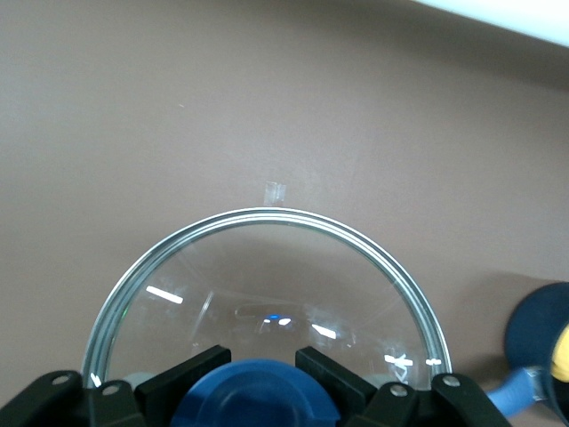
Input: Could you check if the smooth blue knob at <256, 396> is closer to the camera than 6 centimeters? (yes/no)
Output: no
Input: Could you check if the spot at <499, 372> is closer to the camera than 87 centimeters? (yes/no)
Output: yes
Input: Could you check if the spot at <139, 131> is closer to the camera than 90 centimeters? (yes/no)
Output: yes
